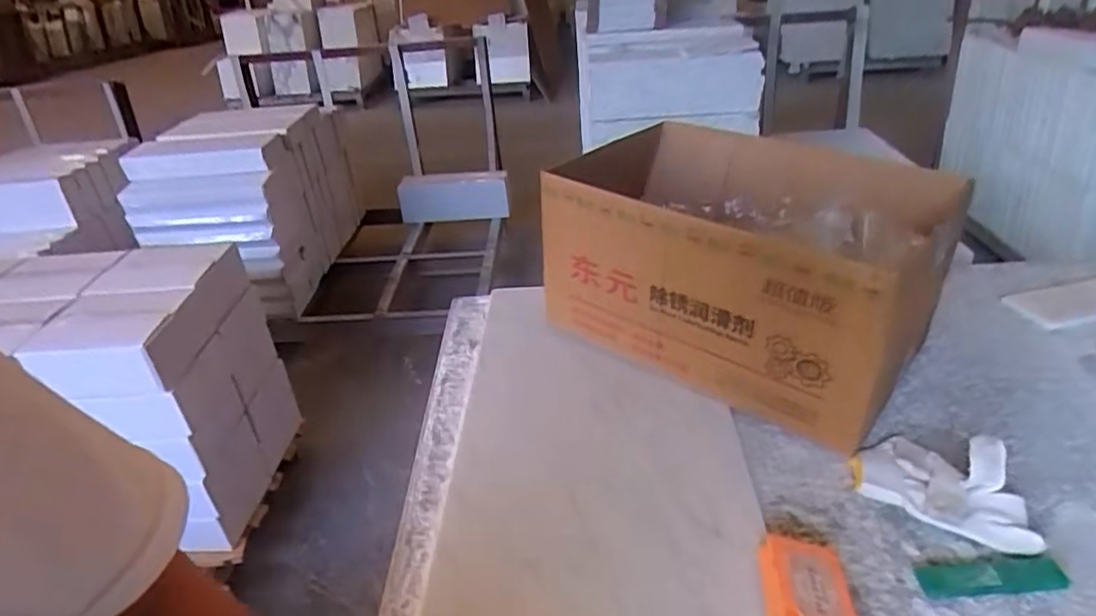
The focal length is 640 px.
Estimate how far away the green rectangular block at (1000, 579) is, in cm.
54.8
